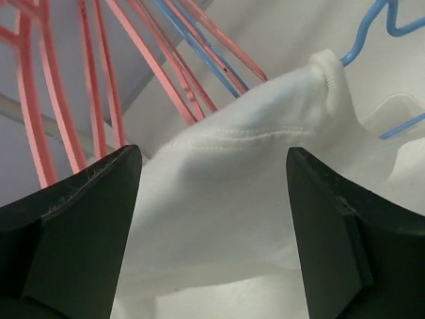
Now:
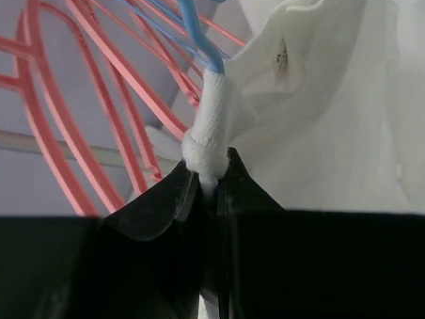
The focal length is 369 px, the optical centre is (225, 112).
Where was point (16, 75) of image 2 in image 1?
[16, 32]
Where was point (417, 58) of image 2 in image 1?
[369, 106]
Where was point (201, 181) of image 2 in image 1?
moved
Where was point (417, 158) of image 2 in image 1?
hidden
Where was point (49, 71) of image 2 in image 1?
[52, 37]
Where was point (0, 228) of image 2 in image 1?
on the gripper
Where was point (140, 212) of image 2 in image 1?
on the gripper
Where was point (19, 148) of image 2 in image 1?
out of view
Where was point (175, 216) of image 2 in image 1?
on the gripper
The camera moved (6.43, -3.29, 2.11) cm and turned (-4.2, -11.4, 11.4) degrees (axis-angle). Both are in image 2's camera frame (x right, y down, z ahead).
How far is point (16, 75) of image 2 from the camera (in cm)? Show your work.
Match in image 1: (16, 32)
Lens distortion: small
Without the rotation = (16, 32) rotated by (4.2, 11.4, -11.4) degrees = (89, 45)
Parallax in x = 89 - 16 = 73 px
Pixels from centre = 89 - 225 = -136 px
Depth = (focal length × move right - pixels from centre × move ahead) / parallax = (369 × 6.43 - (-136) × 2.11) / 73 = (2372.67 - (-286.96)) / 73 = 2659.63 / 73 = 36.4 cm
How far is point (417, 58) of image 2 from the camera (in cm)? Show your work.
Match in image 1: (369, 106)
Lens distortion: small
Without the rotation = (369, 106) rotated by (4.2, 11.4, -11.4) degrees = (455, 37)
Parallax in x = 455 - 417 = 38 px
Pixels from centre = 455 - 225 = 230 px
Depth = (focal length × move right - pixels from centre × move ahead) / parallax = (369 × 6.43 - 230 × 2.11) / 38 = (2372.67 - 485.3) / 38 = 1887.37 / 38 = 49.7 cm
